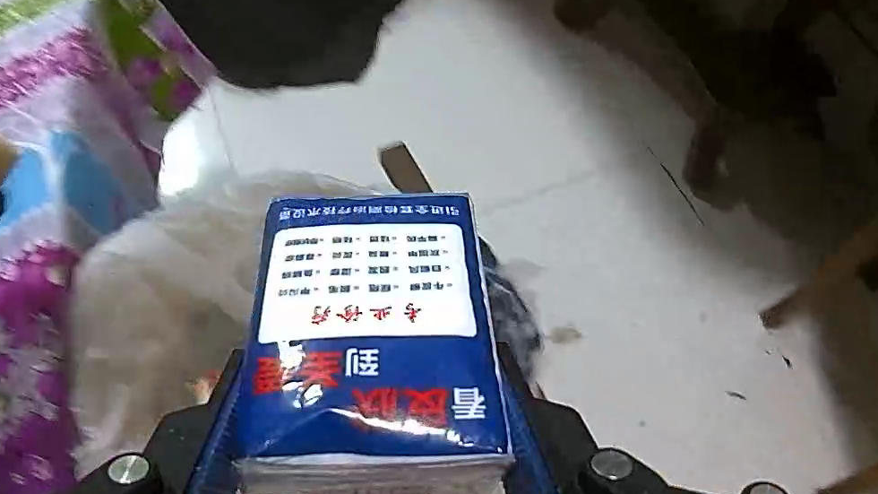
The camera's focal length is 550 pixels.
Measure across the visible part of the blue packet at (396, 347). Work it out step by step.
Actual size ~ 4.6 cm
Opposite edges: (245, 352), (493, 345)
Apparent size = sqrt((493 - 245)**2 + (352 - 345)**2) = 248 px
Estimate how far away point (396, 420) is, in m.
0.089
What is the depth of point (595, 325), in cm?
80.2
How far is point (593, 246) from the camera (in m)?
0.878
